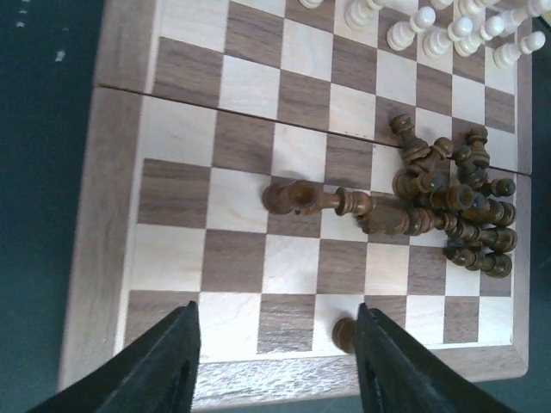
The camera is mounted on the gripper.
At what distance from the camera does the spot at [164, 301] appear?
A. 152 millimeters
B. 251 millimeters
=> A
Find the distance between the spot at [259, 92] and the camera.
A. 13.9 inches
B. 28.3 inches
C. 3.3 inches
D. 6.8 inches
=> D
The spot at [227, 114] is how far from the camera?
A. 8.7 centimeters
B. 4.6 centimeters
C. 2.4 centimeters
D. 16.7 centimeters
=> D
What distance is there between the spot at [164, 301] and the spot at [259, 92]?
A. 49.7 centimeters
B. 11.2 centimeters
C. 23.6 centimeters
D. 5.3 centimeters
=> B
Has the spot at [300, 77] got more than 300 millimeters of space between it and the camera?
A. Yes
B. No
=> B
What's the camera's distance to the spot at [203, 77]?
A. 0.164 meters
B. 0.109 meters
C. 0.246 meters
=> A
